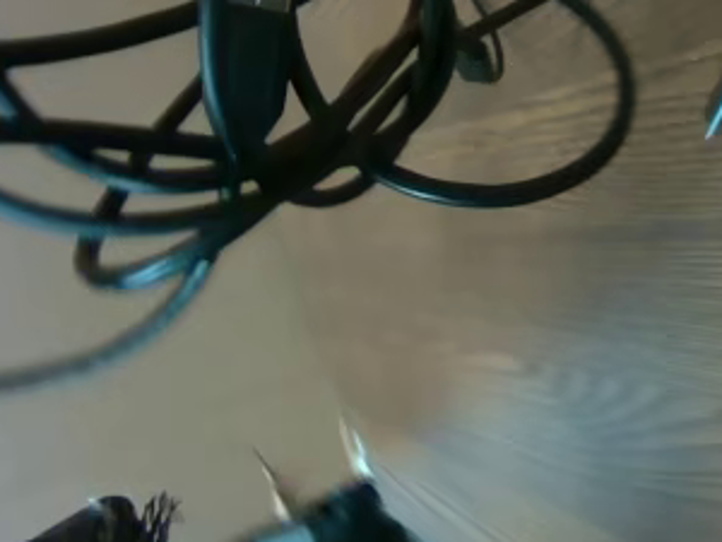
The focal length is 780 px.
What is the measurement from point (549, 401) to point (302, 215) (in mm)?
401

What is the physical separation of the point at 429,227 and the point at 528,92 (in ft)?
0.604

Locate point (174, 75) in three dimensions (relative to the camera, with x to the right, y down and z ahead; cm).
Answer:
(-19.7, -21.2, 89.3)

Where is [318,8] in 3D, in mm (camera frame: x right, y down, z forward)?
(-30, -202, 614)

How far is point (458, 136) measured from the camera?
19.12 inches

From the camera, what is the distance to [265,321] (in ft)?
3.100

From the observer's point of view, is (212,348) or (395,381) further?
(212,348)

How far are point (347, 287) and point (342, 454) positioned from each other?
28.2 centimetres

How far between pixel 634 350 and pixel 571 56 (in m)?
0.157

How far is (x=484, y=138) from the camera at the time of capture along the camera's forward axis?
1.509ft

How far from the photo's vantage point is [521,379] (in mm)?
527

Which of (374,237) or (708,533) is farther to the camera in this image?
(374,237)

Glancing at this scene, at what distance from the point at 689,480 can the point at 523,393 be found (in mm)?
152

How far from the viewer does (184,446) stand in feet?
2.994

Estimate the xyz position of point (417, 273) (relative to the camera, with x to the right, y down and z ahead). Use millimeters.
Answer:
(47, 2, 622)

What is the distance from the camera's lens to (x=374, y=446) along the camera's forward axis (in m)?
0.913

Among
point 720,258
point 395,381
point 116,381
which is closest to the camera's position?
point 720,258

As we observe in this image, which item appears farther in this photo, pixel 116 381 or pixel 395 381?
pixel 116 381

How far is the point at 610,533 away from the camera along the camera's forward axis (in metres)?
0.492

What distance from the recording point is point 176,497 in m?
0.910

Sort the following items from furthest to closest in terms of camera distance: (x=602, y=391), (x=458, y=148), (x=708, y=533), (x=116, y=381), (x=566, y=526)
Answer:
1. (x=116, y=381)
2. (x=566, y=526)
3. (x=458, y=148)
4. (x=602, y=391)
5. (x=708, y=533)

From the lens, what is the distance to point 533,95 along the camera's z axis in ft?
1.317

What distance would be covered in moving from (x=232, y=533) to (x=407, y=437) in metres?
0.271
